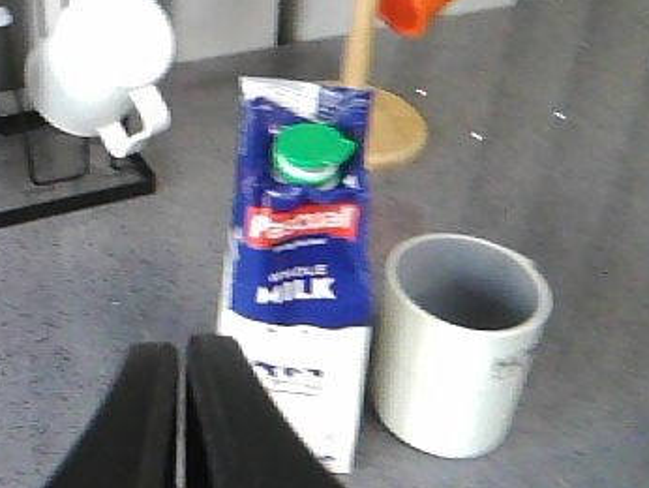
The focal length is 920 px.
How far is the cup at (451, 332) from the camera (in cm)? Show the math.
True span ≈ 12.1 cm
Edge pixels: (411, 446), (485, 241)
Span in the image = √((485 − 411)² + (446 − 241)²) = 218 px
Depth = focal length × true span / span in the image = 920 × 12.1 / 218 = 51.1 cm
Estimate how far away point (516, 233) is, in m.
0.682
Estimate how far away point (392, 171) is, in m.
0.746
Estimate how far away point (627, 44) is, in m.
0.939
